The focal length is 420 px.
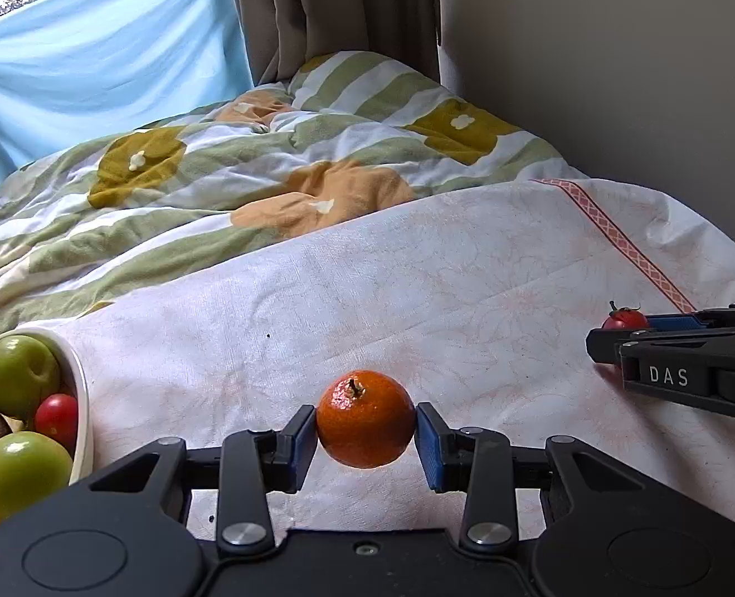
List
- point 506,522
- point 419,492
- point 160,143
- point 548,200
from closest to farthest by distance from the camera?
1. point 506,522
2. point 419,492
3. point 548,200
4. point 160,143

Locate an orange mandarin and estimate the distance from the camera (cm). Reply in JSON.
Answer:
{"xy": [365, 418], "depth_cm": 13.1}

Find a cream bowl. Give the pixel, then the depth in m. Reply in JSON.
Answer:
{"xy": [83, 407], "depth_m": 0.168}

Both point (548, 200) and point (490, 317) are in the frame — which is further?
point (548, 200)

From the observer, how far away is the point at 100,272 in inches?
23.33

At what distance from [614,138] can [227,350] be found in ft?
2.904

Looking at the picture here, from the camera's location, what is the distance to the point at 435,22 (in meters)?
1.113

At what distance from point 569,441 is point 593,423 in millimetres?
113

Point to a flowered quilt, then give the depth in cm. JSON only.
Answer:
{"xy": [240, 168], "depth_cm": 69.7}

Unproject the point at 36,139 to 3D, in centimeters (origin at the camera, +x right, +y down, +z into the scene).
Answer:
(-113.4, -56.8, 101.1)

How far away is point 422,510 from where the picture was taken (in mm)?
163

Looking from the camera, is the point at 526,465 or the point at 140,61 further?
the point at 140,61

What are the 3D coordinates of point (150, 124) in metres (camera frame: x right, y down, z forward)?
(-0.631, -0.516, 1.018)

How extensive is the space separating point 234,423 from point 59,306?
57.9cm

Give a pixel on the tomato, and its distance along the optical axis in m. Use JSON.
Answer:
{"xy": [623, 318], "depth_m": 0.198}

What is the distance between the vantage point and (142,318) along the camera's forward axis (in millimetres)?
257

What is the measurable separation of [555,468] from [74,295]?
28.52 inches

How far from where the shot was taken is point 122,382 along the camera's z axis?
0.718 feet

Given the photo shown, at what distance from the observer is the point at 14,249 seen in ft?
2.112

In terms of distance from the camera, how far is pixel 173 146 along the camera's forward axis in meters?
0.744

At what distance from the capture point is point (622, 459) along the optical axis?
0.549 feet
